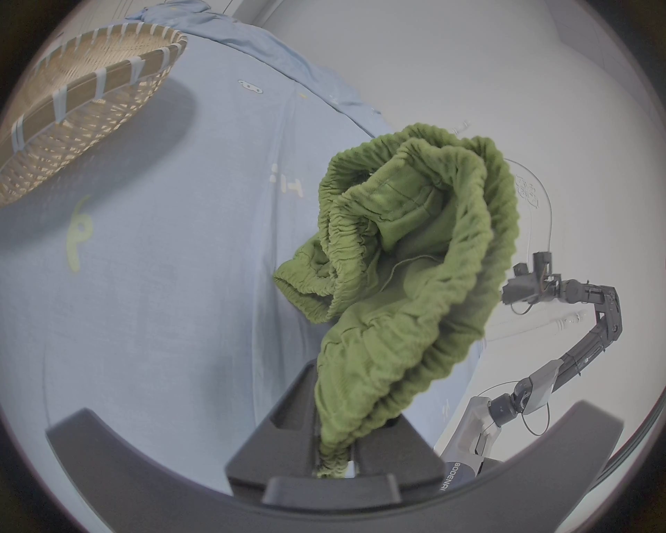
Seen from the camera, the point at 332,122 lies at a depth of 391 mm.
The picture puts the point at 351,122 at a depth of 528 mm.
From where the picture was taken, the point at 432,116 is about 1180 mm away.
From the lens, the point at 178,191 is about 104 mm away.
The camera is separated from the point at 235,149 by 154 mm.
